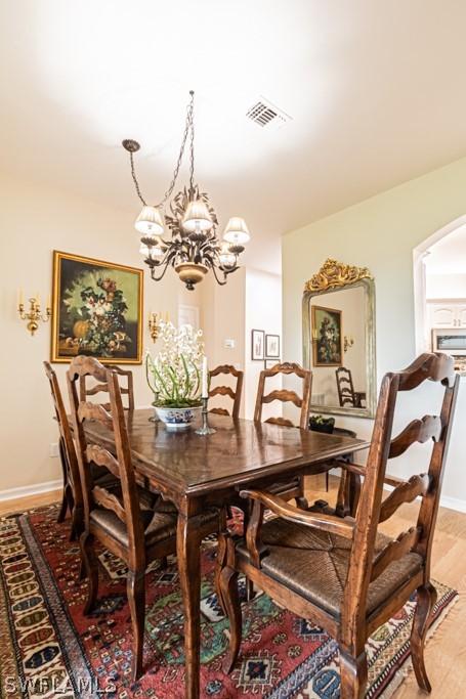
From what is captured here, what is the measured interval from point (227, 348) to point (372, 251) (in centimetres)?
251

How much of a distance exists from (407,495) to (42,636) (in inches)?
60.6

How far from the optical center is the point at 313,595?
918 millimetres

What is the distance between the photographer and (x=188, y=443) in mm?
1538

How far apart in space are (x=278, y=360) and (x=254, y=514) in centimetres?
488

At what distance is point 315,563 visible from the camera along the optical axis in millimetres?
1034

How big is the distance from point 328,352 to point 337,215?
150 centimetres

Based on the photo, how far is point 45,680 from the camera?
115 cm

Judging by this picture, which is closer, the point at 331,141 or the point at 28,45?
the point at 28,45

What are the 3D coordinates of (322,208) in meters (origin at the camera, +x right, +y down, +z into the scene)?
(0.95, -1.51, 3.47)

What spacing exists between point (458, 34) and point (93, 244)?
10.4 ft

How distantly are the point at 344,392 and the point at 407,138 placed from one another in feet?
7.34

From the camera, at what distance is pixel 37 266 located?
3055 millimetres

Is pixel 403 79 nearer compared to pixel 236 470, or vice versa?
pixel 236 470

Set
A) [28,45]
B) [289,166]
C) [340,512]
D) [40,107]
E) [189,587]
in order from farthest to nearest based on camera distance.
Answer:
[289,166], [40,107], [28,45], [340,512], [189,587]

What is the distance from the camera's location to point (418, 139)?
2424 millimetres

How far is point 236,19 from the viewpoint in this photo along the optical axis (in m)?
1.59

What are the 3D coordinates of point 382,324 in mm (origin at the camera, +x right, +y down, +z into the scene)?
(1436, -236, 3113)

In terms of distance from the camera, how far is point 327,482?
2.85m

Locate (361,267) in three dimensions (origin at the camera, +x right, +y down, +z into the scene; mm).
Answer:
(1300, -832, 3293)

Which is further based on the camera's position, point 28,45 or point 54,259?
point 54,259

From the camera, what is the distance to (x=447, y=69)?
1.85 meters

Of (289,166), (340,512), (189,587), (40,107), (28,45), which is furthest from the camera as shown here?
(289,166)
